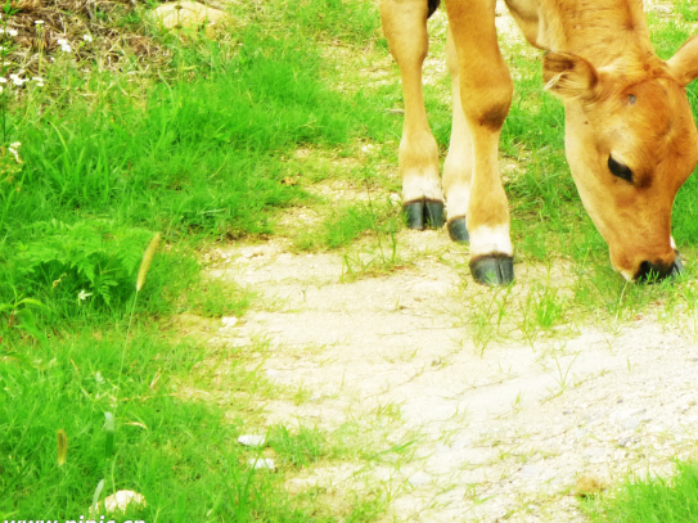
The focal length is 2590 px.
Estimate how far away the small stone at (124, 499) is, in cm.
673.0
